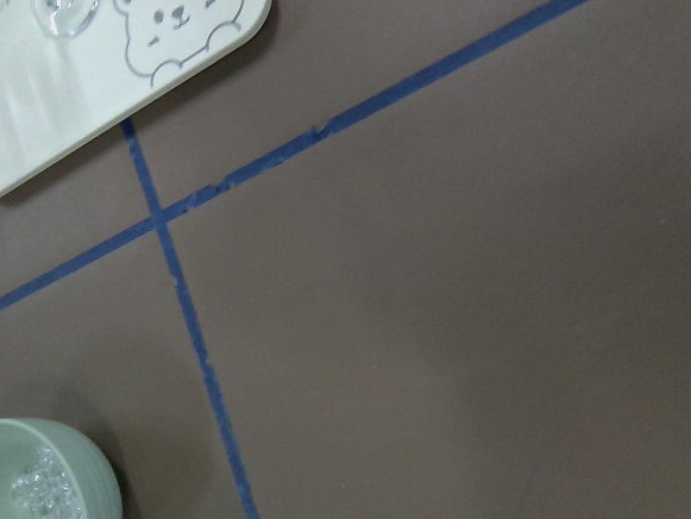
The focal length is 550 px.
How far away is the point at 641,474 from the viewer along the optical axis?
0.888ft

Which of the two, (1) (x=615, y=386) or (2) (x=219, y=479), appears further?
(2) (x=219, y=479)

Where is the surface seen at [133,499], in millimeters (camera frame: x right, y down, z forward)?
(-145, 164, 378)

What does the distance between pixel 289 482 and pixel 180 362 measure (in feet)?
0.348

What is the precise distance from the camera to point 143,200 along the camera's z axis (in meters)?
0.382

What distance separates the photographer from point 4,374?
1.398ft

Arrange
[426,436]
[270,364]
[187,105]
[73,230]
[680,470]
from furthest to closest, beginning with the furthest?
1. [73,230]
2. [187,105]
3. [270,364]
4. [426,436]
5. [680,470]

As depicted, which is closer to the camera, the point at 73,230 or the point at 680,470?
the point at 680,470

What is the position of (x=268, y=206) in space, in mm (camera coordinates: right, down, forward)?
(-49, -34, 347)

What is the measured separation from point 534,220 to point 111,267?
11.26 inches

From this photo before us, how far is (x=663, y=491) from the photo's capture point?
10.52 inches

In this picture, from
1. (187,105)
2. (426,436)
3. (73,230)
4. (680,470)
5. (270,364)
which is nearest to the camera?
(680,470)

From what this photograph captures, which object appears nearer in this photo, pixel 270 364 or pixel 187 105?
pixel 270 364

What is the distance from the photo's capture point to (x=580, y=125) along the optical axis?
28.3 cm

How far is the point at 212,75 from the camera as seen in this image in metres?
0.364

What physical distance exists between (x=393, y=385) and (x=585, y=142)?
0.166 m

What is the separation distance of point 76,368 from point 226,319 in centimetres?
13.3

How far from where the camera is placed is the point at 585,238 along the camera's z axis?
28.1cm

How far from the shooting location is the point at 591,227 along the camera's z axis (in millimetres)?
280

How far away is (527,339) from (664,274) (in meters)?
0.072

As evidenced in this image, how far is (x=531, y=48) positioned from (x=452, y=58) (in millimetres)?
42

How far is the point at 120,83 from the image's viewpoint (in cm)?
39.0

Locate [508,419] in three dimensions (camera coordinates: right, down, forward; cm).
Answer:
(8.6, 8.4, 29.3)
